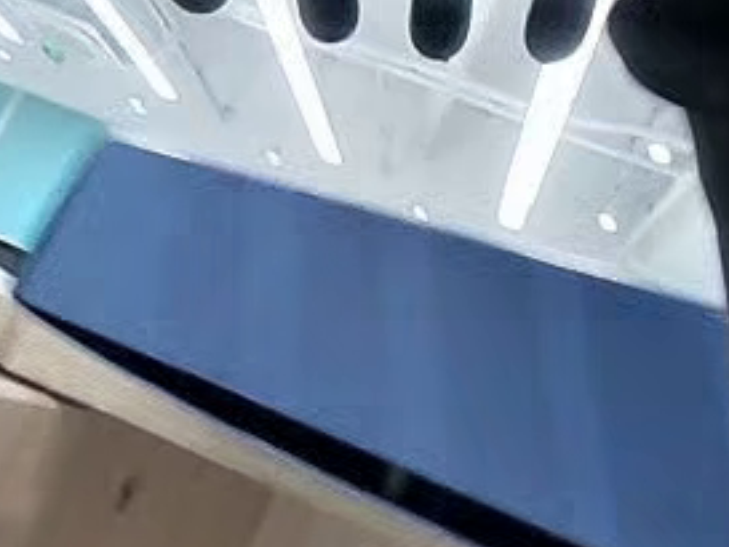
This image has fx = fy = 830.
How far would I have to move to get from the spot at column 20, row 489 to the spot at column 716, row 153 in a straight line?
A: 5.4 in
B: 3.5 in
C: 8.3 in
Answer:
C
Straight-line distance, the spot at column 719, row 145 to the spot at column 100, row 412?
A: 8.3 in
B: 5.5 in
Answer:
A
Tell me which of the spot at column 716, row 57 and the spot at column 372, row 446 sits nearer to the lens.
A: the spot at column 716, row 57
B: the spot at column 372, row 446
Answer:
A
In this picture, how far from the camera is the spot at column 716, row 153?
A: 4.1 in
B: 2.8 in
Answer:
B
Determine the distance from the spot at column 372, row 446 to the spot at column 716, row 57.
A: 7.6 in
B: 5.0 in
Answer:
B
